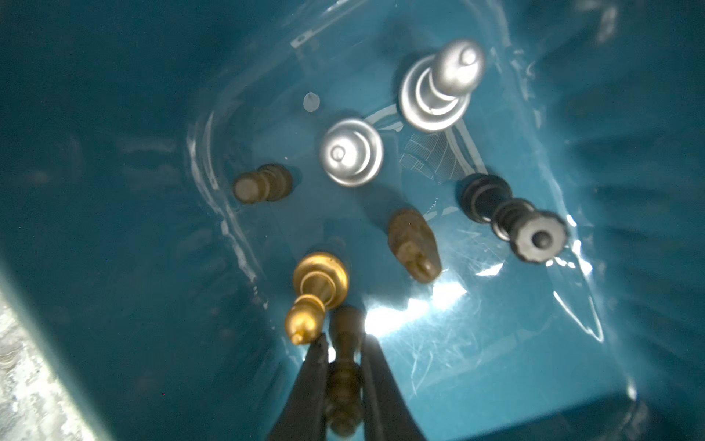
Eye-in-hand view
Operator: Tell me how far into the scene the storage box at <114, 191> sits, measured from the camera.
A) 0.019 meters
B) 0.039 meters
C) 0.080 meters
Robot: C
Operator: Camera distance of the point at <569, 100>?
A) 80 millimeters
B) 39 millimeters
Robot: A
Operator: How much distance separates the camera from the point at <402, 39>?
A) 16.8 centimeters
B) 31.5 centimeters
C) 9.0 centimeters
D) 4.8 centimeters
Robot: C
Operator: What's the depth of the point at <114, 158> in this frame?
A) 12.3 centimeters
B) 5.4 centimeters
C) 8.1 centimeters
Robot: C
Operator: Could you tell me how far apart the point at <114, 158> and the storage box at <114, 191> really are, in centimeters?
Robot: 1.0 centimeters
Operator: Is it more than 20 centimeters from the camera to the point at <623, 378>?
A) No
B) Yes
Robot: A
